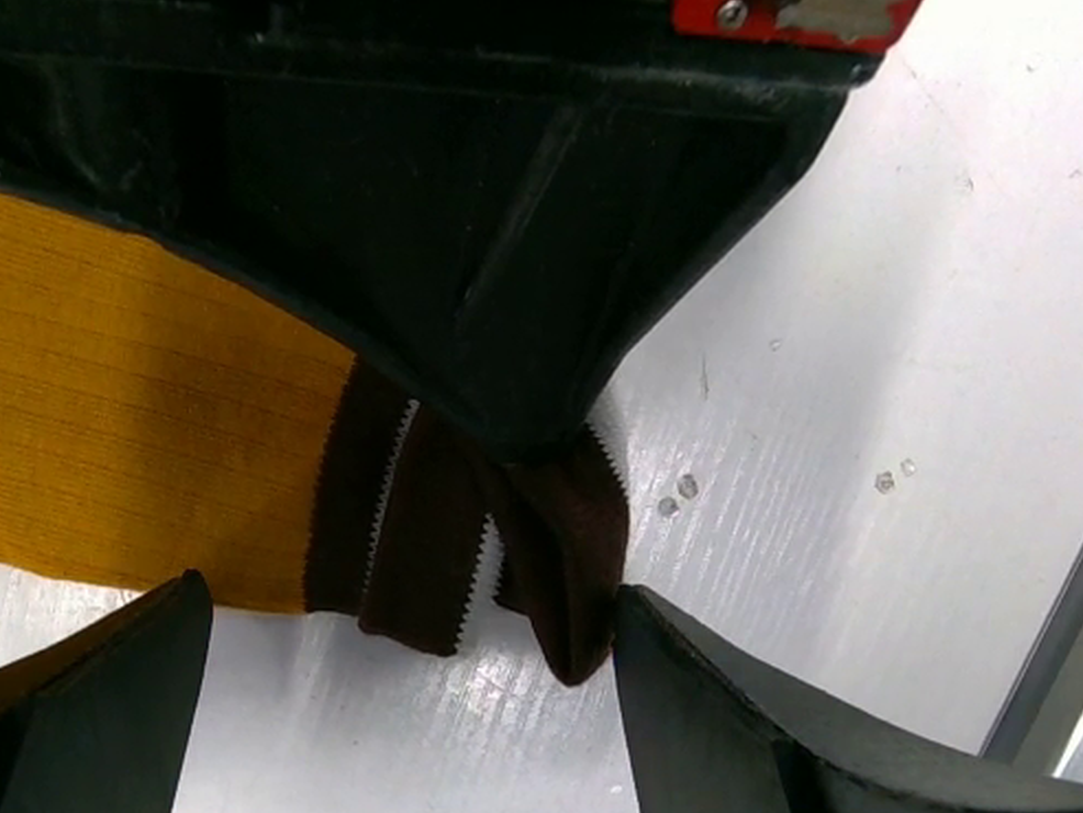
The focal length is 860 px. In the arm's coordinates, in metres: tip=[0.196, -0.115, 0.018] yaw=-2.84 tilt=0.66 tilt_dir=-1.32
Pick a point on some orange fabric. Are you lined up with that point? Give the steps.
Orange fabric: at (7, 383)
Where the gripper would land, going straight down: (408, 594)
Gap right in the image ≈ -0.068 m
Gap up in the image ≈ 0.036 m
Image right, in the arm's axes = (cos(yaw), sin(yaw)) = (cos(-2.84), sin(-2.84)) = (-0.955, -0.297)
Image up, in the arm's axes = (-sin(yaw), cos(yaw)) = (0.297, -0.955)
Move = gap right × image right + gap up × image up = -0.068 × (-0.955, -0.297) + 0.036 × (0.297, -0.955) = (0.076, -0.014) m
Target = tip + move = (0.196, -0.115) + (0.076, -0.014) = (0.272, -0.129) m
Length of the move = √(0.076² + (-0.014)²) = 0.077 m
Lined up (within 0.02 m)? 0.077 ≥ 0.02, so no
